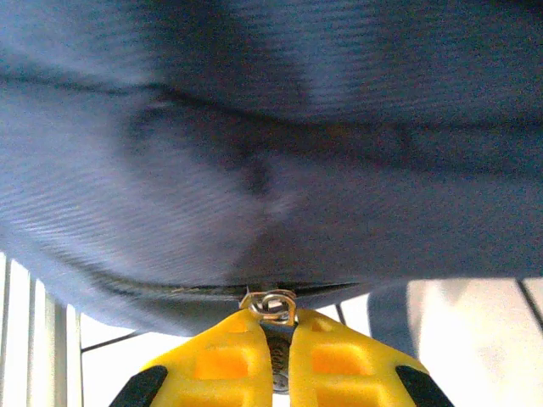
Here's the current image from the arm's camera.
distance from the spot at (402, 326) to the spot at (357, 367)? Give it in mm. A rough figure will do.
144mm.

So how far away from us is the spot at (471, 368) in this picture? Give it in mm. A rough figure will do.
179mm.

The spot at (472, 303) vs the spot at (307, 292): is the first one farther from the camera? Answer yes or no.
Yes.

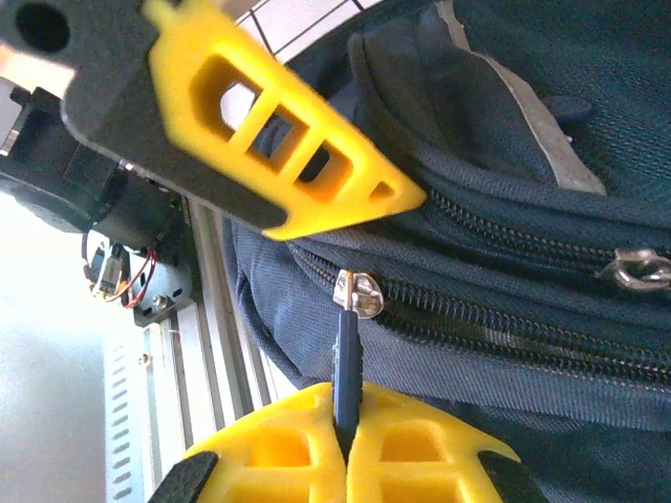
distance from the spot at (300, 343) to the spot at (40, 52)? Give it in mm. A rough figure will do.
92mm.

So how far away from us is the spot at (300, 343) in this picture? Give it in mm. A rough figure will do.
124mm.

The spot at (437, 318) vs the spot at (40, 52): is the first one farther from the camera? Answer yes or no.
Yes.

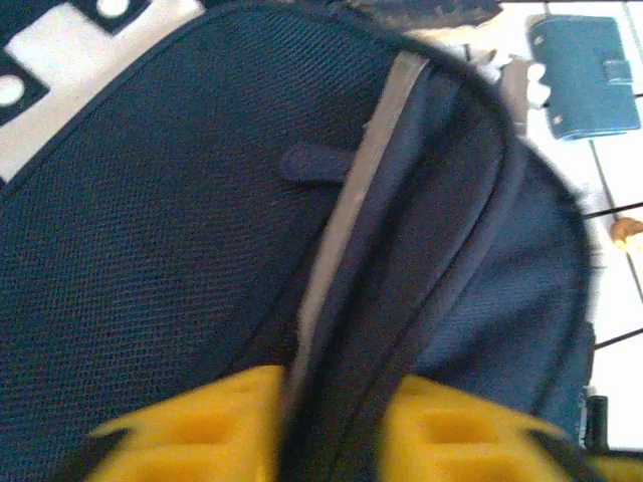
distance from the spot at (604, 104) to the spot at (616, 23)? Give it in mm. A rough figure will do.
83mm.

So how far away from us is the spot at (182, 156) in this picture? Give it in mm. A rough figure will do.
168mm.

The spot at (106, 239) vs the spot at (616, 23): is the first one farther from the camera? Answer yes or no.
No.

